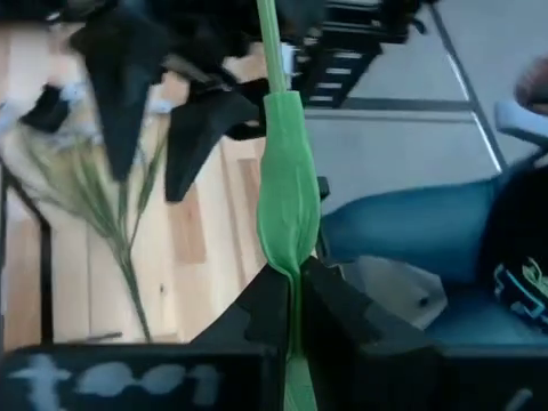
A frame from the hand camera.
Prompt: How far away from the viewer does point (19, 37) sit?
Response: 48.4 cm.

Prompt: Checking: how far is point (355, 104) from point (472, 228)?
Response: 112.9 cm.

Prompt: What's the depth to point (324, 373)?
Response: 7.6 cm.

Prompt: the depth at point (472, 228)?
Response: 80.1 cm.

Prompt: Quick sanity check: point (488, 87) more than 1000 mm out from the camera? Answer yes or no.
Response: Yes.

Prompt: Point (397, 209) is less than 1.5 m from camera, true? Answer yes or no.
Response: Yes.

